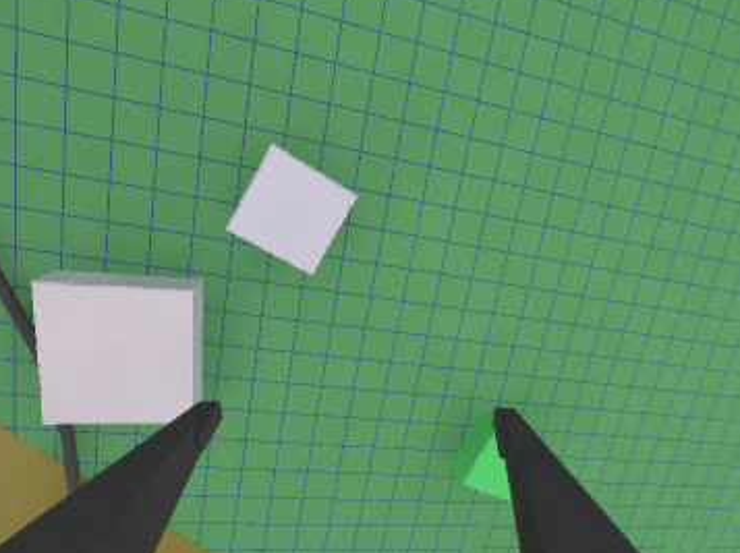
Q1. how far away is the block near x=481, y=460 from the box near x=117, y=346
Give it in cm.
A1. 18.0cm.

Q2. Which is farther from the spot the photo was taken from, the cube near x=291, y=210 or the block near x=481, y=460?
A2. The block.

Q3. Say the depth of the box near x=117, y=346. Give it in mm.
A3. 199mm.

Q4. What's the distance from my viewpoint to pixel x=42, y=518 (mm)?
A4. 94mm.

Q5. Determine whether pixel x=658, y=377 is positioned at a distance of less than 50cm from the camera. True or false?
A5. True.

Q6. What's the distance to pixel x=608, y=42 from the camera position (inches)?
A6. 8.7in.

